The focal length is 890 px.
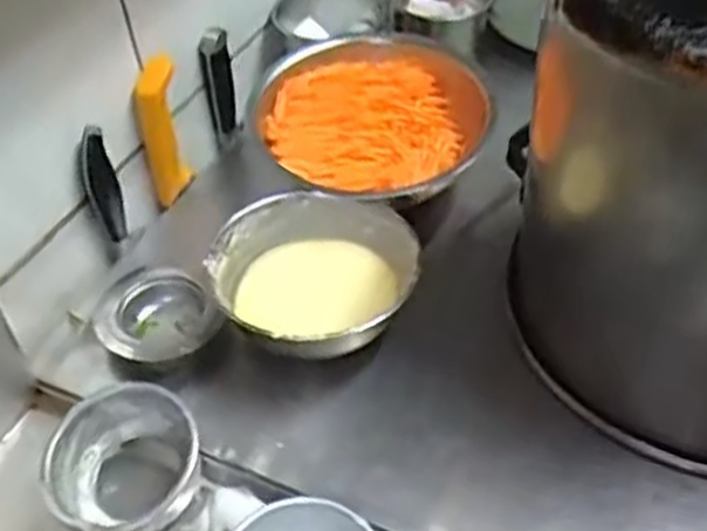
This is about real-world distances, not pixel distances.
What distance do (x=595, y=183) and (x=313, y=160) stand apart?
0.857ft

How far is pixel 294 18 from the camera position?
1.046 meters

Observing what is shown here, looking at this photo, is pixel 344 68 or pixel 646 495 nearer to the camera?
pixel 646 495

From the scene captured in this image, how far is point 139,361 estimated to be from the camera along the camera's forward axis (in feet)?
2.319

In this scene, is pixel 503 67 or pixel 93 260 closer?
pixel 93 260

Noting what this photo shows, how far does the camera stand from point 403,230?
732mm

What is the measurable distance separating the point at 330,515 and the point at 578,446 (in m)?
0.192

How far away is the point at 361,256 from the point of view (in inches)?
29.60

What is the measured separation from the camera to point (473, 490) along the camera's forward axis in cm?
62.9

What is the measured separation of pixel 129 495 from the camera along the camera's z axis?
2.184 feet

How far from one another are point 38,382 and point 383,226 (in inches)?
12.35

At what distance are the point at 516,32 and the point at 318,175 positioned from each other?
32.7 cm

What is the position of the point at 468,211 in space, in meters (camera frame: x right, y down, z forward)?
(0.113, -0.053, 0.875)

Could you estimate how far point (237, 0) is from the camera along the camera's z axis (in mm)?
1093

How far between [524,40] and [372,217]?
376 millimetres

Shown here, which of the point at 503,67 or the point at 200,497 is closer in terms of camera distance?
the point at 200,497

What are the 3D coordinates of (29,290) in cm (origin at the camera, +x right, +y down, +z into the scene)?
(-27.5, 2.1, 75.6)

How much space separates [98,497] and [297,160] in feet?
1.169

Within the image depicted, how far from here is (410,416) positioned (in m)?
0.676

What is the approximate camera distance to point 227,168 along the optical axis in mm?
951

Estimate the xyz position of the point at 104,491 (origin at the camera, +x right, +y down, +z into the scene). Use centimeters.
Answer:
(-18.9, 17.2, 67.5)

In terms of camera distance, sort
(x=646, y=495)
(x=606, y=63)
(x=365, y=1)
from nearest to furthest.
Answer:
(x=606, y=63) < (x=646, y=495) < (x=365, y=1)

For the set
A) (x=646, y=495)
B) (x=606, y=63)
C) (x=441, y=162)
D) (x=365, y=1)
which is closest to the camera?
(x=606, y=63)
